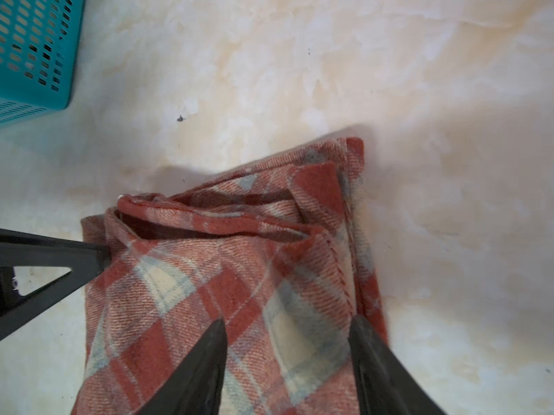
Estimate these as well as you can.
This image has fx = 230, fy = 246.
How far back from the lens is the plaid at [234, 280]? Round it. 15 cm.
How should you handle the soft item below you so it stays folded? Grip all layers together and lift slowly.
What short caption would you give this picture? Folding a plaid cloth beside a basket
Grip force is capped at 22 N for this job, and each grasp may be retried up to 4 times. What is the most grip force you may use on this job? 22 N
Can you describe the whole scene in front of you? A folded red and cream plaid cloth lies on a pale, mottled surface, with its upper layers slightly rumpled. Part of a turquoise basket with holes in its side shows in the top left corner. Dark gripper fingers reach in from the bottom, and another dark, pointed jaw-like part touches the cloth on the left.
